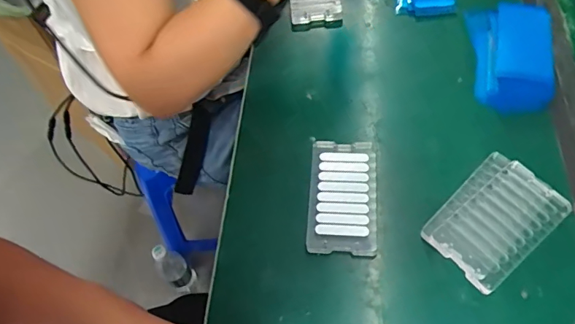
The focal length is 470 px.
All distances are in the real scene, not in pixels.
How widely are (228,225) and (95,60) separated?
34.4 cm

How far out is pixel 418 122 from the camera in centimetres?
55.1

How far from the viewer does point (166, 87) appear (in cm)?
51.3

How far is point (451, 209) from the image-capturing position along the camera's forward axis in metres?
0.449

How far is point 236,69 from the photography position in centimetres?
75.8

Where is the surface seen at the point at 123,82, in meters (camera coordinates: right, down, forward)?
(-0.184, -0.089, 0.529)

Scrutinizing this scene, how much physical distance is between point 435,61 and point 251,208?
0.288 meters

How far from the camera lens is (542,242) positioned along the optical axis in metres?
0.430

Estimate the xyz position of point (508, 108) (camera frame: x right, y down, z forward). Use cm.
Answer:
(24.9, -6.0, 52.9)

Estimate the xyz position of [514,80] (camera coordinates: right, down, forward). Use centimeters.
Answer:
(25.1, -9.0, 52.0)

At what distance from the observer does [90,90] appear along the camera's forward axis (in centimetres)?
68.1

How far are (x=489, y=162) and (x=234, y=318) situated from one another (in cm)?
29.5

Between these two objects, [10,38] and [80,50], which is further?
[10,38]

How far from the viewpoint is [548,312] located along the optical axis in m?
0.410

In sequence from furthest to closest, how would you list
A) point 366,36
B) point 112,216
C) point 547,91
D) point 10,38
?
point 112,216, point 10,38, point 366,36, point 547,91

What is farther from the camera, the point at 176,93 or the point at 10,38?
the point at 10,38

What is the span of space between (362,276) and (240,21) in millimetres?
266

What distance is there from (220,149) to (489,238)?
1.463ft

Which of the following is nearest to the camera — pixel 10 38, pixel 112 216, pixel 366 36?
pixel 366 36

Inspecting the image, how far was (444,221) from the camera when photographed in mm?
436

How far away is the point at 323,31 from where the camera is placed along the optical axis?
0.612 meters

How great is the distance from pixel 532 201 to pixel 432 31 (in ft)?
0.848

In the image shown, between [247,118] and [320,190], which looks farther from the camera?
[247,118]
